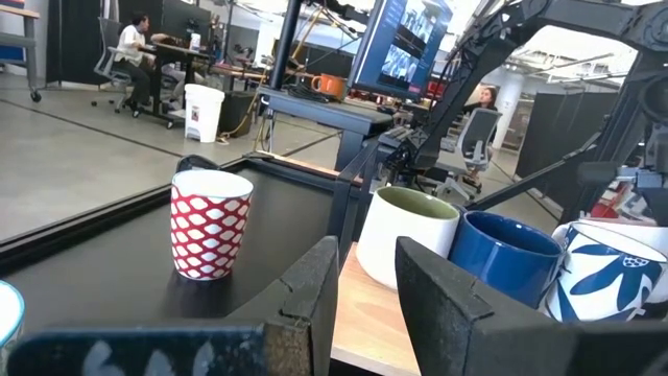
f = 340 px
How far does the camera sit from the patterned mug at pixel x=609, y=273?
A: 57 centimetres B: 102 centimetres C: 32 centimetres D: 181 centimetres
C
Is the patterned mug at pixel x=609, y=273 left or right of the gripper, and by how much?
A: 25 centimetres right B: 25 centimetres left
A
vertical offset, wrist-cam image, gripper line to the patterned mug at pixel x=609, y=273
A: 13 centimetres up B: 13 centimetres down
B
